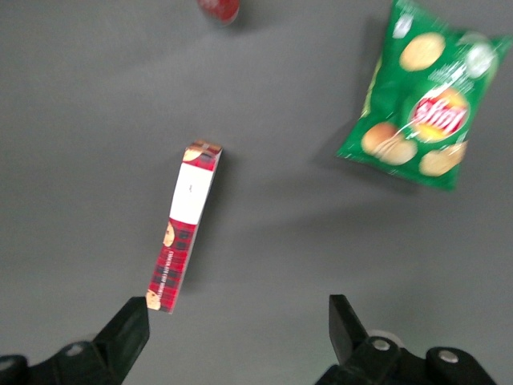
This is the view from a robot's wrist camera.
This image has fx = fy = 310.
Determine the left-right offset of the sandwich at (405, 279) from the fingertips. I can't spot any sandwich.
